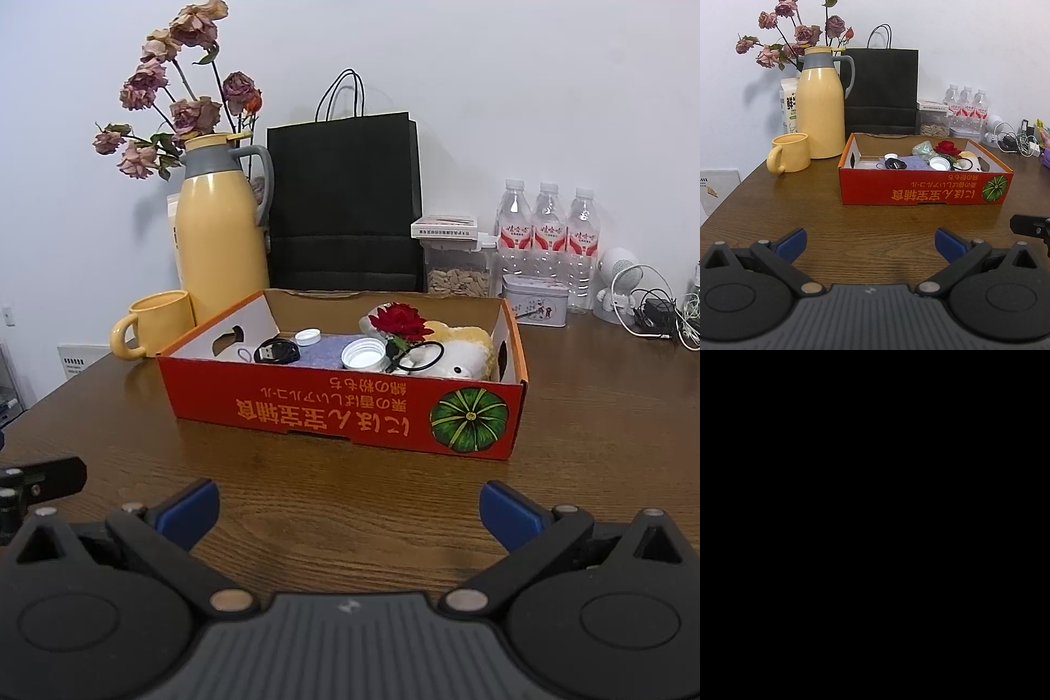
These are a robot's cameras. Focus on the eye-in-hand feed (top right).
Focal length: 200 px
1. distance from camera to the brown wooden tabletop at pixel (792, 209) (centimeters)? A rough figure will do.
33 centimeters
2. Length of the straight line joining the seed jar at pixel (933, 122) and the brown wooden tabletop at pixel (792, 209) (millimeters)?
519 millimeters
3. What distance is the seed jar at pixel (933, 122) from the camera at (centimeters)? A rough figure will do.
64 centimeters
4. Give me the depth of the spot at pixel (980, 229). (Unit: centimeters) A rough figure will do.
29 centimeters
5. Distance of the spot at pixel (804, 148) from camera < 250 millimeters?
no
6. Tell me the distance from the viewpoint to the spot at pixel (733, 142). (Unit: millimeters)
778 millimeters
